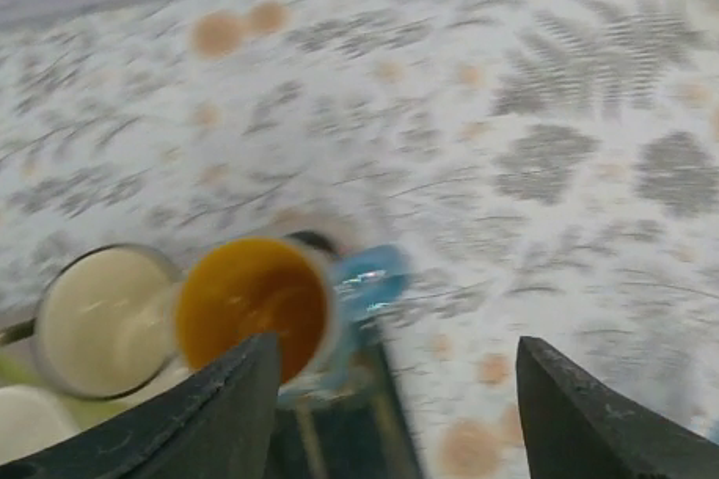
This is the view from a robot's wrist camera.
> Could you estimate how far the cream cup @ (105, 322) is from the fingertips of the gripper?
Options: 32.2 centimetres | 66.9 centimetres
32.2 centimetres
> From where this photo was taken, how far away is the yellow-lined cup @ (253, 310)?
Options: 63.8 centimetres | 37.3 centimetres | 109.1 centimetres | 21.8 centimetres
37.3 centimetres
> The gripper must shift which way to line up with the yellow-lined cup @ (253, 310), left or right?
Options: right | left
left
